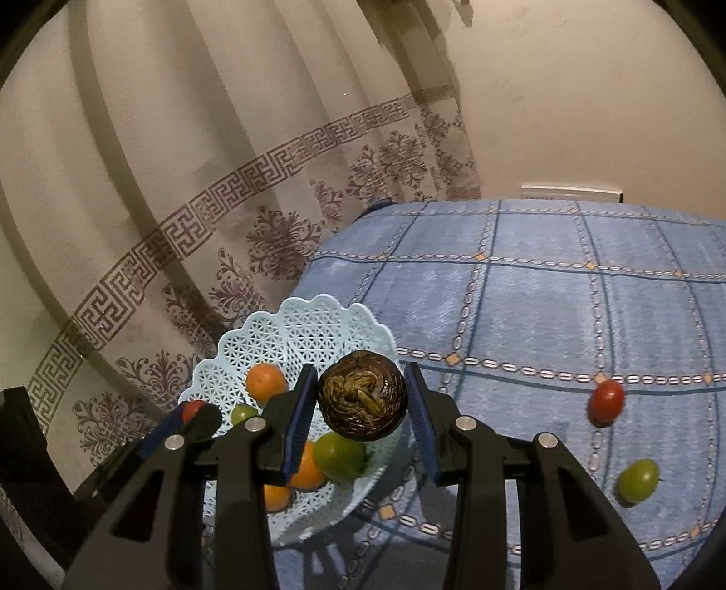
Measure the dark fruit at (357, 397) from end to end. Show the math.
Real span ≈ 3.6 cm
Edges: (319, 407), (404, 386)
Span in the image = √((404 − 319)² + (407 − 386)²) = 88 px
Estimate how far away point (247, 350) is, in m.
0.267
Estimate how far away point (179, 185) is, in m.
0.230
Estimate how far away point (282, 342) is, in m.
0.269
